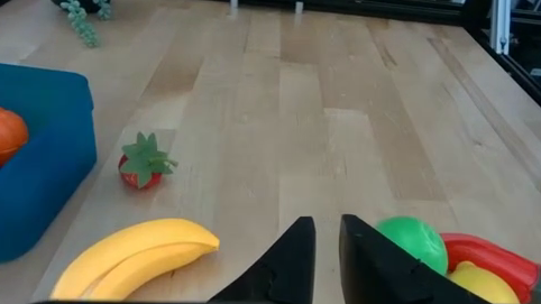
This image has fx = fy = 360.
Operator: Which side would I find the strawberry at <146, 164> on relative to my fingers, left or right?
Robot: Left
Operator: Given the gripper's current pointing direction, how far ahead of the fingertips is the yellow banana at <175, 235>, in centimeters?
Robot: Approximately 8.3 centimeters
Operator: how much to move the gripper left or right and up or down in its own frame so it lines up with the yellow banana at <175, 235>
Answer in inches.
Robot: Left 3.1 inches, down 1.9 inches
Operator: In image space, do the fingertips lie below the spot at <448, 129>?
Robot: Yes
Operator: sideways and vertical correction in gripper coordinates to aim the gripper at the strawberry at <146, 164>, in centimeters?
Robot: Left 11.7 centimeters, down 2.9 centimeters
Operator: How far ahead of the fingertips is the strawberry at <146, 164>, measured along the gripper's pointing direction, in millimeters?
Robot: Approximately 147 millimeters
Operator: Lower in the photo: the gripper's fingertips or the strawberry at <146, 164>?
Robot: The gripper's fingertips
